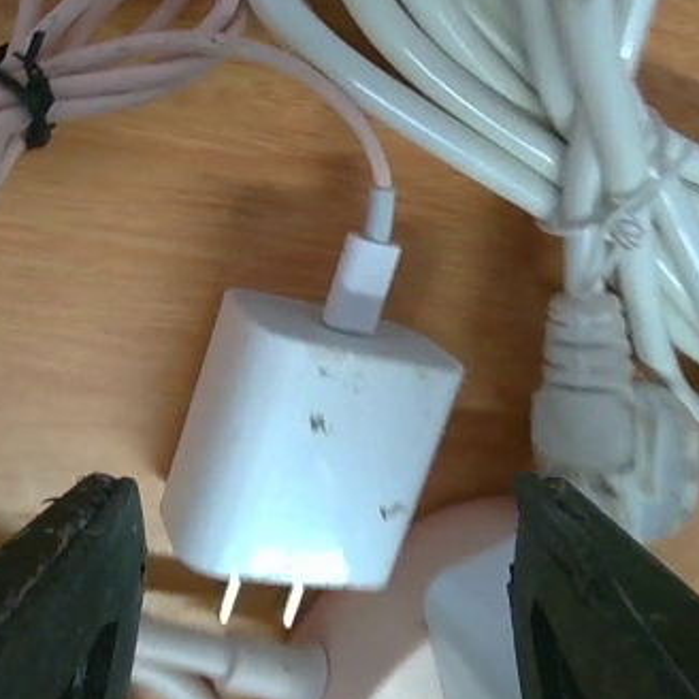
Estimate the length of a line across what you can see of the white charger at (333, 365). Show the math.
True size: about 5.9 cm
Edge pixels: (267, 583), (372, 240)
Apparent size = sqrt((372 - 267)^2 + (583 - 240)^2) = 359 px
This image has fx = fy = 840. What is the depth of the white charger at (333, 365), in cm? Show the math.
Depth = focal length * true size / apparent size = 840 * 5.9 / 359 = 13.8 cm
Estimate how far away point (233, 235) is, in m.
0.150
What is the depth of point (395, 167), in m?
0.158
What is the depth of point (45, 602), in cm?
7.2
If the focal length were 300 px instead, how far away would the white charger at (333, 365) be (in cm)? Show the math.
Depth = focal length * true size / apparent size = 300 * 5.9 / 359 = 4.9 cm
